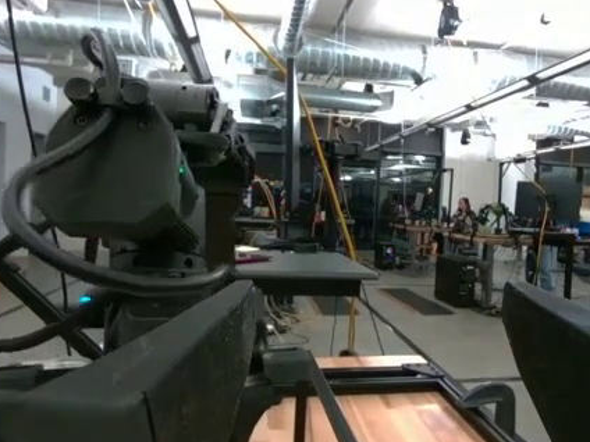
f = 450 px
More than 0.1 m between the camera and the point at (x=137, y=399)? Nope
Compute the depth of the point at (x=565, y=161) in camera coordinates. About 5.02 m
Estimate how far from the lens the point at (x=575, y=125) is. About 4.99 m
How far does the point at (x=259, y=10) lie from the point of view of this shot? About 4.14 m
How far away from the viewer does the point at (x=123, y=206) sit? About 0.21 m
